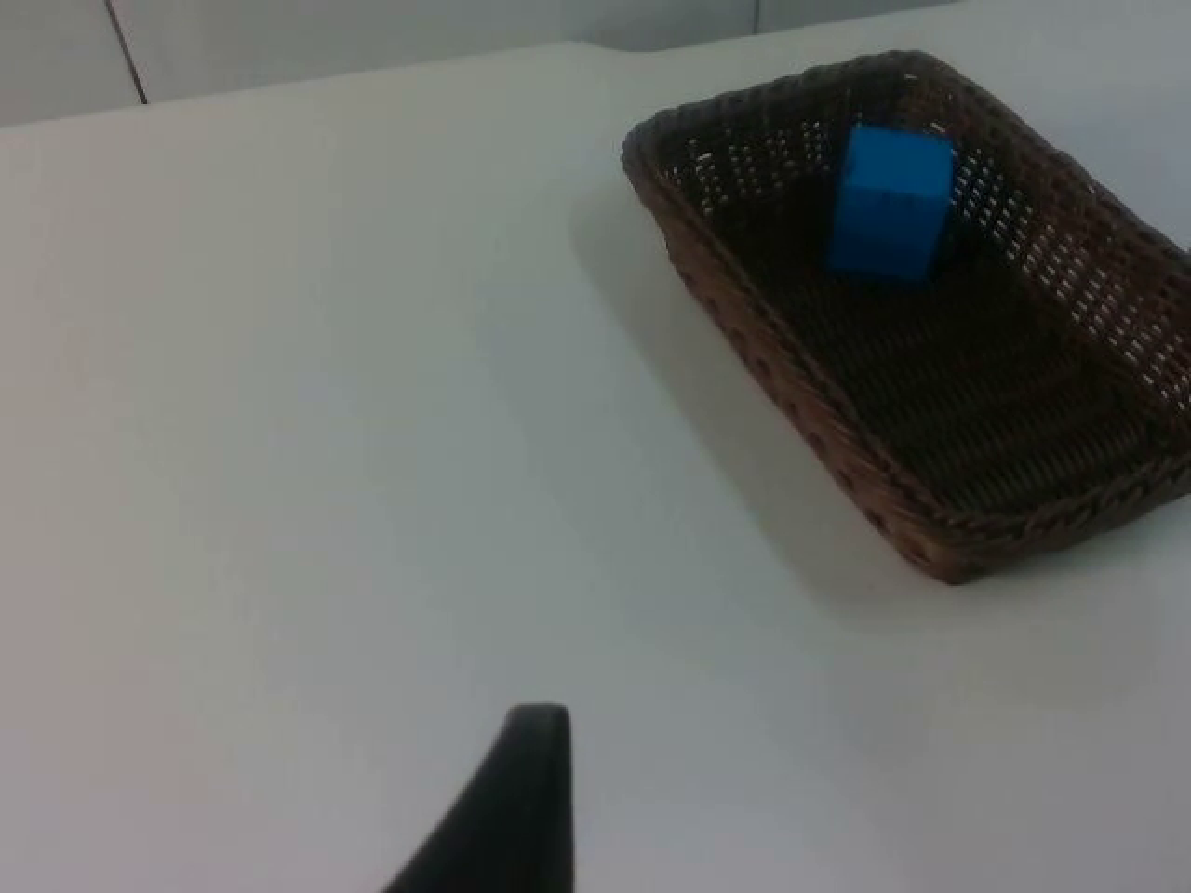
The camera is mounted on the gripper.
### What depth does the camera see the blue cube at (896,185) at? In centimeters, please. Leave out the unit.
53.3

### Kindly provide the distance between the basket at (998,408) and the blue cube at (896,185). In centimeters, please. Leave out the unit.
11.4

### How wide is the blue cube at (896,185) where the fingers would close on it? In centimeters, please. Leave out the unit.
5.0

